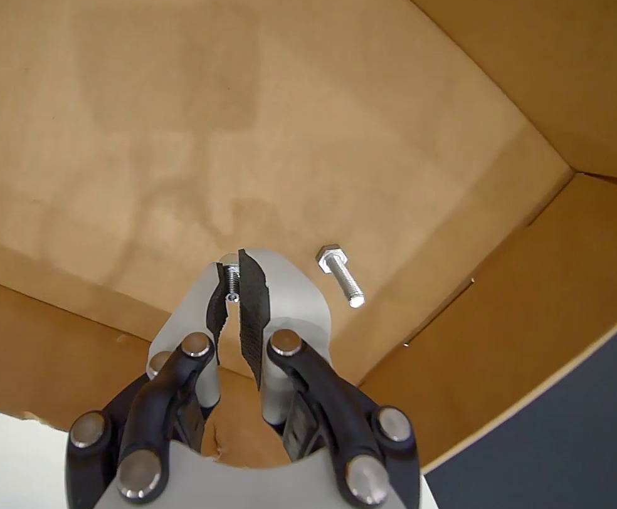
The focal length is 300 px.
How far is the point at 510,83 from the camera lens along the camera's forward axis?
13.3 cm

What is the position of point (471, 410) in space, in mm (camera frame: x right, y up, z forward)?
(79, -76, 153)

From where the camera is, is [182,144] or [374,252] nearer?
[182,144]

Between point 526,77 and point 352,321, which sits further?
point 352,321

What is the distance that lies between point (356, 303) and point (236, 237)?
0.065 meters

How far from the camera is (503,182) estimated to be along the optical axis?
16.2cm

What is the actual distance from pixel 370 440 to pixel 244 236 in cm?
10.7

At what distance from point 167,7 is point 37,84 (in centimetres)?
5.8

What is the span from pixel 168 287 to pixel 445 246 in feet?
0.495

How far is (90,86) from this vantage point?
0.348 ft

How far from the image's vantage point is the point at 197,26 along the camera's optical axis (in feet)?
0.349

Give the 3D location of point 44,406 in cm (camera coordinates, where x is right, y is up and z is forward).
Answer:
(-10.9, -6.3, 10.3)

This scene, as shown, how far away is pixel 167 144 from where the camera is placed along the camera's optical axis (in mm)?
121

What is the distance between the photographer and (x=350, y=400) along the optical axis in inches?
2.90

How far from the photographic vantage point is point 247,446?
15.2cm

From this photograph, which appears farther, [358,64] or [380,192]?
[380,192]

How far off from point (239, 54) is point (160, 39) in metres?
0.029

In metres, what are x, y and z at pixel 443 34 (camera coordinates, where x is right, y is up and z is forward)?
(0.052, 0.085, 0.126)

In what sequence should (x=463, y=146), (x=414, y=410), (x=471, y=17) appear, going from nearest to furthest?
(x=471, y=17) < (x=463, y=146) < (x=414, y=410)

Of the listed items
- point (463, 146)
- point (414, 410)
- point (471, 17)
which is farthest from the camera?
point (414, 410)

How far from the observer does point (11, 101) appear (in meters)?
0.101

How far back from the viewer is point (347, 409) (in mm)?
70

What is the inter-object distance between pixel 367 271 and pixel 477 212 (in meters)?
0.063
